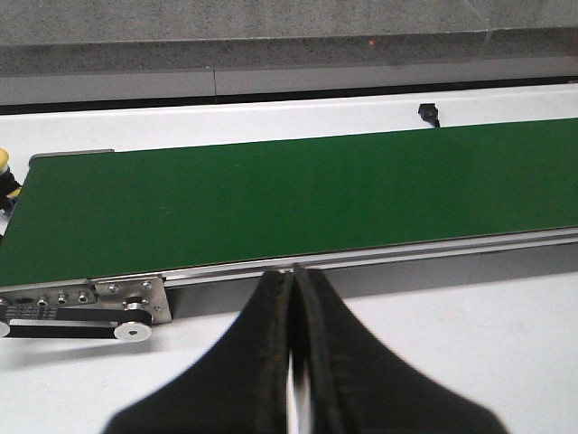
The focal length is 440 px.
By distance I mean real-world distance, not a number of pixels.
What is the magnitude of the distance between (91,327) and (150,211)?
0.10 m

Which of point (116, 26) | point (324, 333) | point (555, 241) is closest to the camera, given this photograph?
point (324, 333)

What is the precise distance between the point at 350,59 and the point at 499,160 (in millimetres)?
253

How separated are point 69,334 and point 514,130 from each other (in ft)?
1.52

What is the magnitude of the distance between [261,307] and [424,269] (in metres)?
0.37

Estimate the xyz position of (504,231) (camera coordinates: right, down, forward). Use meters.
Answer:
(0.182, 0.030, 0.378)

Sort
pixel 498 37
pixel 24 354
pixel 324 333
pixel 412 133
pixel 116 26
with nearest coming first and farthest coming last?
pixel 324 333 → pixel 24 354 → pixel 412 133 → pixel 116 26 → pixel 498 37

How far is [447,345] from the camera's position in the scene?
1.242 ft

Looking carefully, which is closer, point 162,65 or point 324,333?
point 324,333

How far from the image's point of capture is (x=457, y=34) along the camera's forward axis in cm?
59.5

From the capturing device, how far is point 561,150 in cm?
45.4

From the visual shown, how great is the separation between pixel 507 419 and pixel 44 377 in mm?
358

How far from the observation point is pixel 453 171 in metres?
0.43

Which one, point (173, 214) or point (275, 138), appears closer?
point (173, 214)

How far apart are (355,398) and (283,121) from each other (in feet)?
1.81

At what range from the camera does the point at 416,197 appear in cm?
40.5

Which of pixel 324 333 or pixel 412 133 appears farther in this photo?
pixel 412 133

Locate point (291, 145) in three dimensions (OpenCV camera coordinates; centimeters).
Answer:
(0.1, -5.3, 45.4)

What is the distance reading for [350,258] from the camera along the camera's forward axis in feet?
1.19

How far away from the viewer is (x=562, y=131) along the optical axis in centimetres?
47.8

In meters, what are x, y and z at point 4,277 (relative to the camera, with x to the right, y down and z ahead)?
(-0.213, 0.060, 0.334)

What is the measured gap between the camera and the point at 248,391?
6.4cm

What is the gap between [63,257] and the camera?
34.9cm
